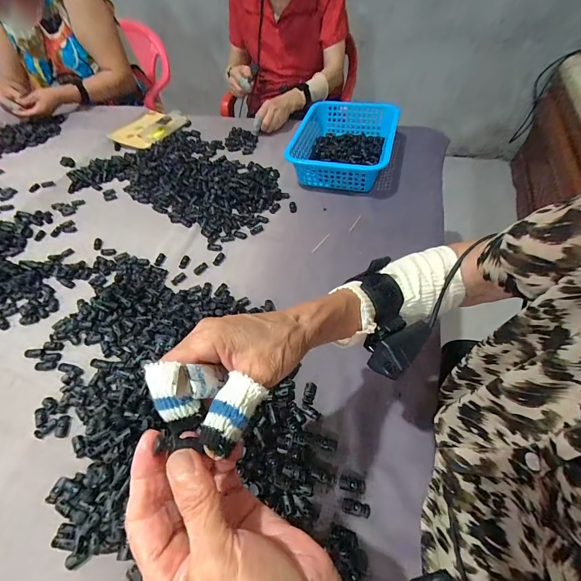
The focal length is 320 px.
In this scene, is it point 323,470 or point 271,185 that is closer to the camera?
point 323,470

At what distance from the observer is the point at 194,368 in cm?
18.8

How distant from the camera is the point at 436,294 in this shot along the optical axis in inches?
12.70

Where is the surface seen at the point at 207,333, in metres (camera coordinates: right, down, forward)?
(-0.052, 0.027, 0.200)

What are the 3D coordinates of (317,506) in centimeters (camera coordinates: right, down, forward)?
(3.0, 24.2, 35.4)

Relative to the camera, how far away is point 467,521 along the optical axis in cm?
30.0

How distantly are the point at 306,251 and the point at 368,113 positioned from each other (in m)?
0.457

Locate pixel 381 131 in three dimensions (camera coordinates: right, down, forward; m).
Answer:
(0.235, -0.409, 0.815)

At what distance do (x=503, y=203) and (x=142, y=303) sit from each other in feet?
6.473

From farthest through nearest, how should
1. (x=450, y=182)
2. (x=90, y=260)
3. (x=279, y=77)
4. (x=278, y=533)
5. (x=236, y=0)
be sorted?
1. (x=450, y=182)
2. (x=279, y=77)
3. (x=236, y=0)
4. (x=90, y=260)
5. (x=278, y=533)

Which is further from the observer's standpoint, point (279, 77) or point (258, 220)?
point (279, 77)

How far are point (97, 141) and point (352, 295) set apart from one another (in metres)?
0.998

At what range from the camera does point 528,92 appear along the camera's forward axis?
153.7 cm

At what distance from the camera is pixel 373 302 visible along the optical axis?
0.282 metres

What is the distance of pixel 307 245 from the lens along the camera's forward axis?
640mm

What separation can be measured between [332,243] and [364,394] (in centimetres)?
31.8

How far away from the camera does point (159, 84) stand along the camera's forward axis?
53.99 inches

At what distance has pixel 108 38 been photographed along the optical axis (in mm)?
1057

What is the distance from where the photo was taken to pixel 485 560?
27.6 centimetres

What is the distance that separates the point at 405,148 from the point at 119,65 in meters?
1.027

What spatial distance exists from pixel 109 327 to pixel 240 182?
1.340ft

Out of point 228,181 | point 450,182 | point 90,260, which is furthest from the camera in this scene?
point 450,182
